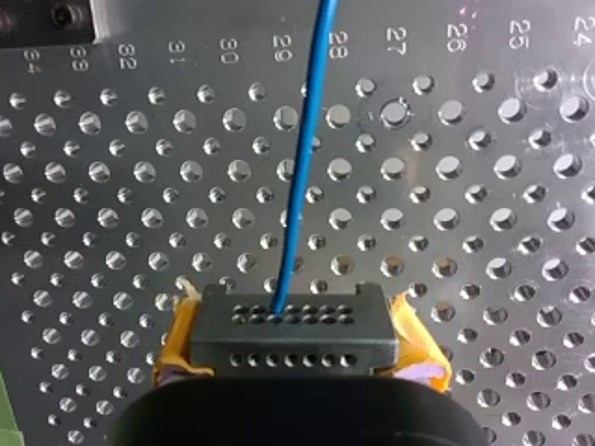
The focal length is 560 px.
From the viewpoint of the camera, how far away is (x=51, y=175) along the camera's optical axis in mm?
237

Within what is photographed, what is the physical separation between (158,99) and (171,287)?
0.081 metres

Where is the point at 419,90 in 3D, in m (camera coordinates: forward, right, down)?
(0.202, 0.043, -0.047)

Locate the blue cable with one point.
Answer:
[302,158]

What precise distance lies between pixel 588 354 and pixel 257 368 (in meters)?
0.171

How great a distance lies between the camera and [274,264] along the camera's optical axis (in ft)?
0.766

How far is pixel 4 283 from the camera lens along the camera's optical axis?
0.850 ft

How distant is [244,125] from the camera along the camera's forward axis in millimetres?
215

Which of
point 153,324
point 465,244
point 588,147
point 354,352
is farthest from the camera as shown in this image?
point 153,324

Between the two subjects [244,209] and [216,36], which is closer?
[216,36]

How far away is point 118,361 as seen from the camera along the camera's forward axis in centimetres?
26.5

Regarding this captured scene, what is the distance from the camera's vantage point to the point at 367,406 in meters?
0.077

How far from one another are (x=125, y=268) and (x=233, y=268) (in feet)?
0.163

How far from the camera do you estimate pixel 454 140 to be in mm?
205

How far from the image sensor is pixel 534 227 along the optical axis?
8.31 inches

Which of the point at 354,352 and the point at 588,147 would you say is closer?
the point at 354,352

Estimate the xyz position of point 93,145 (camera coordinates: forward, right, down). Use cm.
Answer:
(22.8, -8.3, -3.1)

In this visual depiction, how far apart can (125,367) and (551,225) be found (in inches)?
7.72
